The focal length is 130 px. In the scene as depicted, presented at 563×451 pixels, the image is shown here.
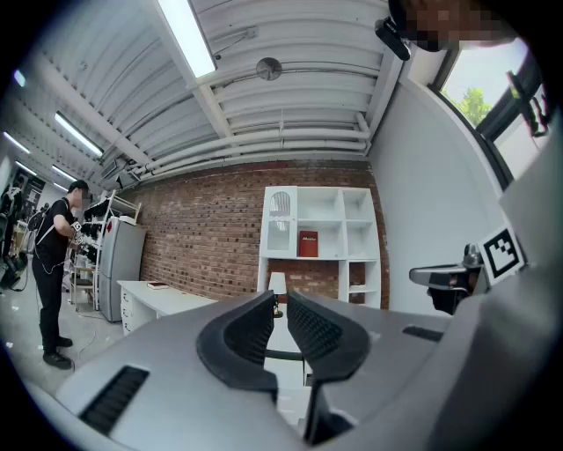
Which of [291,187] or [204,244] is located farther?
[204,244]

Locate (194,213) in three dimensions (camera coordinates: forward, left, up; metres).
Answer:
(1.684, 1.210, 0.153)

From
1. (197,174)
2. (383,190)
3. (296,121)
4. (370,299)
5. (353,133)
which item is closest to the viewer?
(370,299)

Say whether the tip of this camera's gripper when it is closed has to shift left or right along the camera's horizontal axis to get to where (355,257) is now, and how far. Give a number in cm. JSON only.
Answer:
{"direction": "right", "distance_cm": 60.1}

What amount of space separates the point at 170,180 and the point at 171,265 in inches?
62.79

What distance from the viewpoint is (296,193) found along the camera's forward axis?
1.18 meters

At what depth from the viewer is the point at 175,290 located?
1.33 m

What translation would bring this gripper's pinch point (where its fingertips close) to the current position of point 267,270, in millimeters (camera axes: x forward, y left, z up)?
(1228, 142, -430)

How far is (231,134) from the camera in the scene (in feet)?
5.45

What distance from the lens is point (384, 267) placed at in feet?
3.90

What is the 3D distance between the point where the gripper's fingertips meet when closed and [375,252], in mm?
1190

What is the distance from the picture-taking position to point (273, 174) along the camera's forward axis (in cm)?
168.6

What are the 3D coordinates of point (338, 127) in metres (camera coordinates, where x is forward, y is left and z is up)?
(1.521, -0.797, 1.350)

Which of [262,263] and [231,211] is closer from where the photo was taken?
[262,263]

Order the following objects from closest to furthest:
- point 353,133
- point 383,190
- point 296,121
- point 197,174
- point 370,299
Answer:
point 370,299
point 353,133
point 383,190
point 296,121
point 197,174

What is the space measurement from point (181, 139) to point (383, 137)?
9.623 ft

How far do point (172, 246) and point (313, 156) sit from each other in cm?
234.6

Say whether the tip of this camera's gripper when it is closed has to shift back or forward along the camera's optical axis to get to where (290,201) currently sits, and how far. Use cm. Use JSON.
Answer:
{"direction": "forward", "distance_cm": 106.2}

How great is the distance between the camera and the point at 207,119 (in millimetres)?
1413

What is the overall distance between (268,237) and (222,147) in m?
1.48

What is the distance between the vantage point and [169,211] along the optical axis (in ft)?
5.85

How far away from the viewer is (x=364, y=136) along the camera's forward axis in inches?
45.81

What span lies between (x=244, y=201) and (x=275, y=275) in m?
0.99

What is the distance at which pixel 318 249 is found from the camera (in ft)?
3.96

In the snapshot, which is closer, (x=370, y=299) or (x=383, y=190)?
(x=370, y=299)

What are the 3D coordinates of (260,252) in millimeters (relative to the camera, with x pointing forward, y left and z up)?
(1071, 164, -229)

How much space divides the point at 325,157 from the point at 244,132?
121.8 cm
